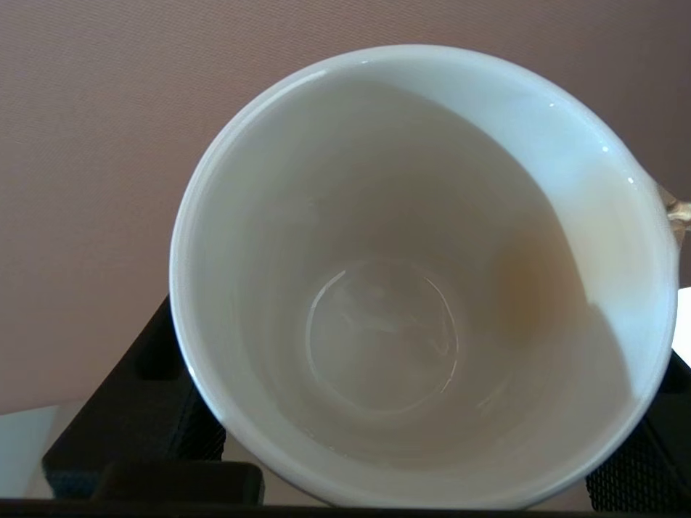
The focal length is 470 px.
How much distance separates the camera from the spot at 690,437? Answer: Roughly 7 cm.
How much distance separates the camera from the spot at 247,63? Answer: Roughly 27 cm.
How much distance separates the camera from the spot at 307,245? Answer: Roughly 13 cm.
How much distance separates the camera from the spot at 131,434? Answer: Roughly 7 cm.
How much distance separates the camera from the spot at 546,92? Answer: Roughly 9 cm.
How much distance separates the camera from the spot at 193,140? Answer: Roughly 30 cm.
